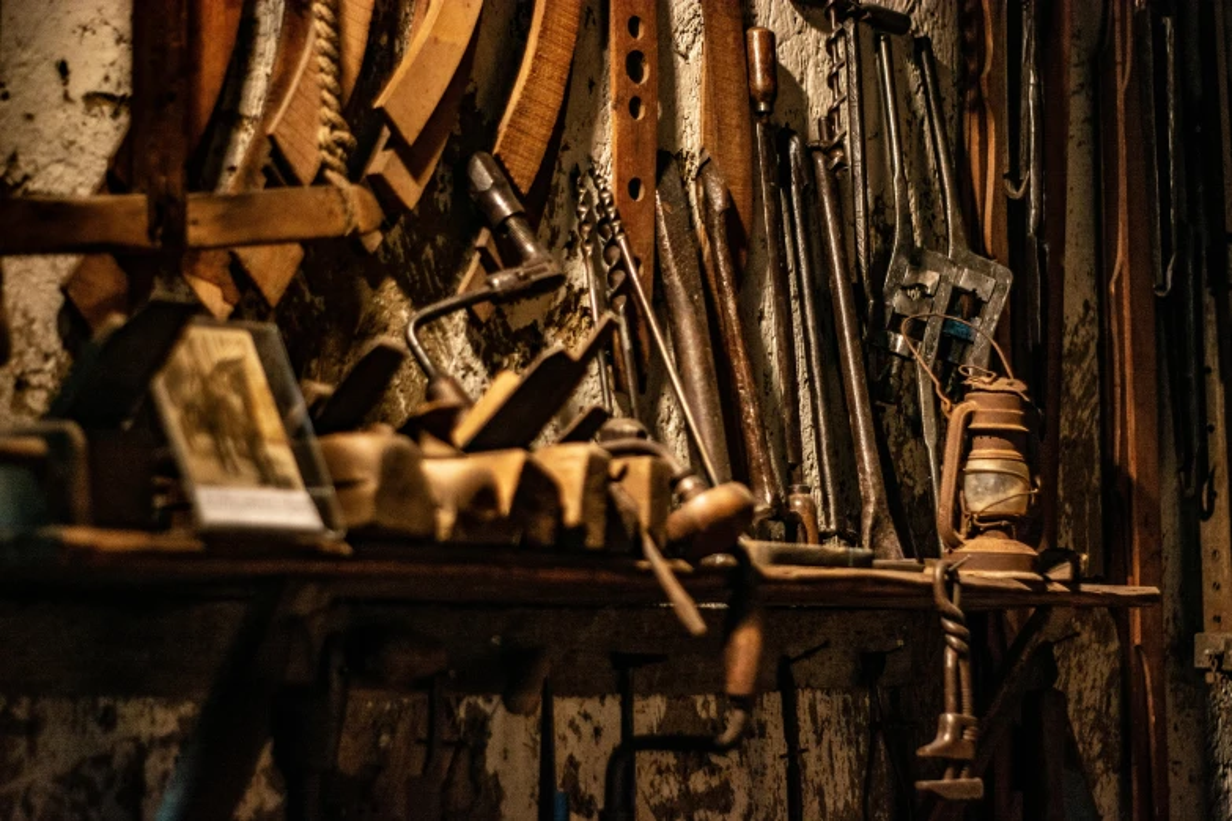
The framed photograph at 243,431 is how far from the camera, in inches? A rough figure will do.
95

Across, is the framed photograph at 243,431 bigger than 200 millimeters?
no

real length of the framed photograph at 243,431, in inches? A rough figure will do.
10

